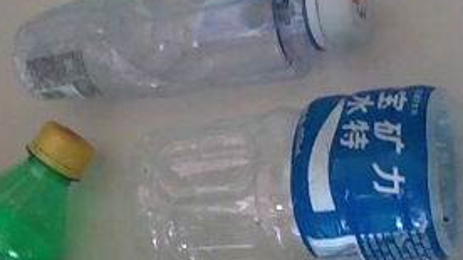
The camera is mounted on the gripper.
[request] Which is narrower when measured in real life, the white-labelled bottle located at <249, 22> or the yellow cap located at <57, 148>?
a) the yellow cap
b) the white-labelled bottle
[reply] a
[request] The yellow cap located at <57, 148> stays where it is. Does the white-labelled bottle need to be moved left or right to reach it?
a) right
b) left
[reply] b
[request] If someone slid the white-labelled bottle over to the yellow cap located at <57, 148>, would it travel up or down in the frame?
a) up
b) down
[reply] b
